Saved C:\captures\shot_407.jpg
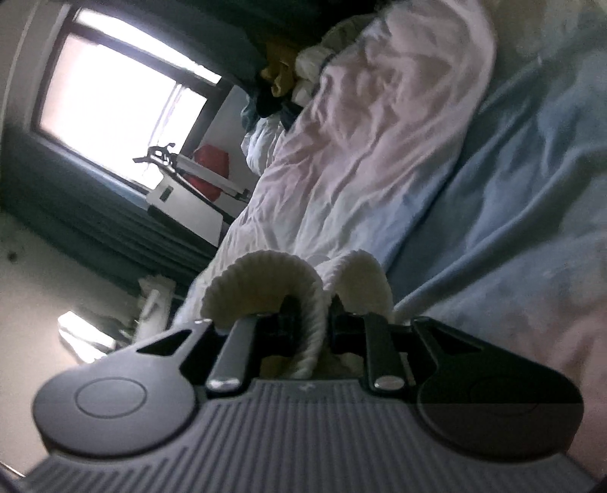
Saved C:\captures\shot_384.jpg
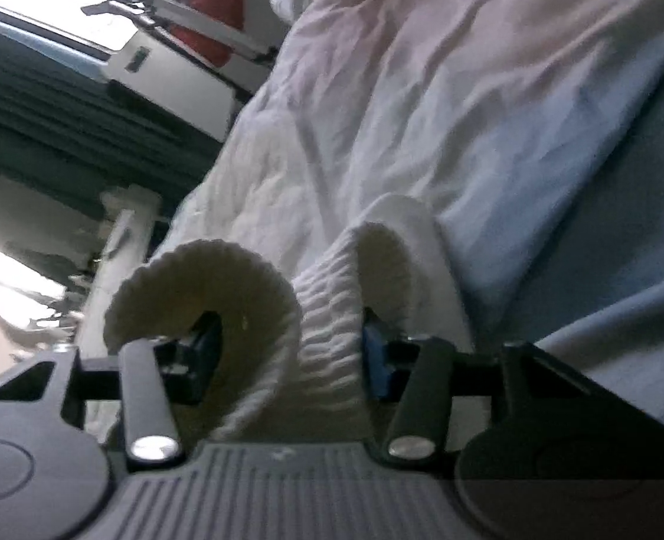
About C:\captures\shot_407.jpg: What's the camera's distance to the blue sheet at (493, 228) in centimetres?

about 15 cm

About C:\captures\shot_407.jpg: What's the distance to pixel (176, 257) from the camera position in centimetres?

about 176 cm

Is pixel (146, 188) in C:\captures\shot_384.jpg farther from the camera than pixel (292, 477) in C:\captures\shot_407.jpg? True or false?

true

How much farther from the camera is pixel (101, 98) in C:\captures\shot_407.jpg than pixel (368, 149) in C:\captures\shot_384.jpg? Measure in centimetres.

109 cm

